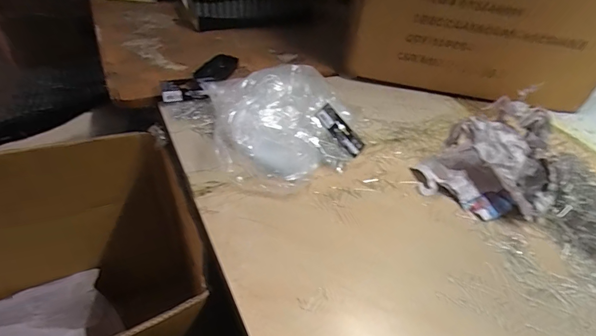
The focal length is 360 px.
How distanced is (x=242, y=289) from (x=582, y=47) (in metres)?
0.759

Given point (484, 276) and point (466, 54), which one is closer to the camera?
point (484, 276)

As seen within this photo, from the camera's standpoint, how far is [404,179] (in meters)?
0.573

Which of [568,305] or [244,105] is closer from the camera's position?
[568,305]

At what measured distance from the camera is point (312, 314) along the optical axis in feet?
1.284

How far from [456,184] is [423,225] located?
96 mm

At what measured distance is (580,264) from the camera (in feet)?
1.551

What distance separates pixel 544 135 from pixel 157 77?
0.676 meters

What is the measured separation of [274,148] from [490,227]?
0.338 meters

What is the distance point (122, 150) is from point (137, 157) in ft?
0.088

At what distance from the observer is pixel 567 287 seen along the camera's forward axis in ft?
1.464

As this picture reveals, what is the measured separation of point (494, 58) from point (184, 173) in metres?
0.636

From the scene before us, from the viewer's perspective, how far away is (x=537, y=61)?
71.9 centimetres

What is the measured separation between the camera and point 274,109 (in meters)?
0.606

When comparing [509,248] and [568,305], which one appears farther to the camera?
[509,248]

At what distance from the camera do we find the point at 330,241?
46.7 centimetres

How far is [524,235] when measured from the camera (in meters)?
0.502

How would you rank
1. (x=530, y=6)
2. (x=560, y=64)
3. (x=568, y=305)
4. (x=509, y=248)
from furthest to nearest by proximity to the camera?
(x=560, y=64) → (x=530, y=6) → (x=509, y=248) → (x=568, y=305)

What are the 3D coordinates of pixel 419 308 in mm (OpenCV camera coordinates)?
(137, 159, 409)

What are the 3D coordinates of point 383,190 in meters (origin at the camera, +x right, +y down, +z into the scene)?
(0.130, 0.035, 0.549)

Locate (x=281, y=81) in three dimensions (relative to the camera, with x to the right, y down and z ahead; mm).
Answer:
(-28, -148, 619)

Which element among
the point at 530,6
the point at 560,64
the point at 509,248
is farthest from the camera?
the point at 560,64

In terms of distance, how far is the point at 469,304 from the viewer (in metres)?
0.417
